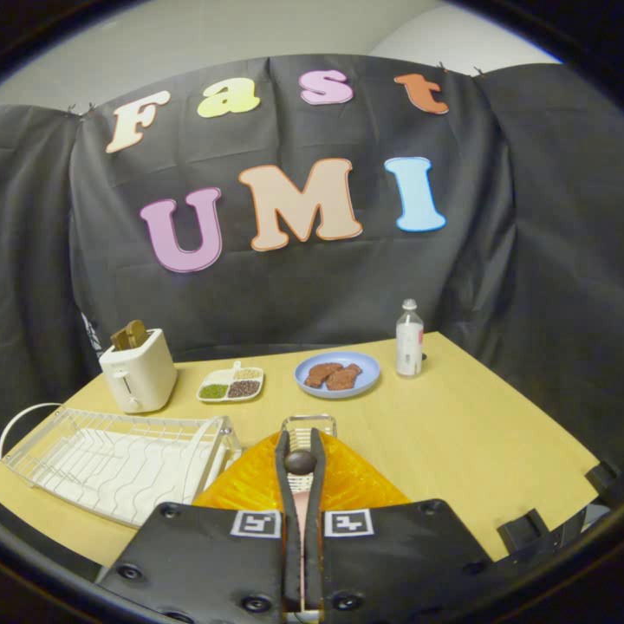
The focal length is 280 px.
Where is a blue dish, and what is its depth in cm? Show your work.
Pixel: (348, 358)
Edges: (295, 378), (378, 371)
Span in the image = √((378 - 295)² + (378 - 371)²) = 83 px
Physical span ≈ 20.2 cm
Distance = focal length · physical span / span in the image = 280 · 20.2 / 83 = 68.1 cm
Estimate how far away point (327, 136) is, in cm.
71.9
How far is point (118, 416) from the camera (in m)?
0.437
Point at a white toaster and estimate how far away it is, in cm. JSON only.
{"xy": [140, 371], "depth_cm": 54.4}
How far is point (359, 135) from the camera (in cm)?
71.4
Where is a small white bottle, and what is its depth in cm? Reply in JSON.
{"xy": [410, 326], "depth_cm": 59.5}
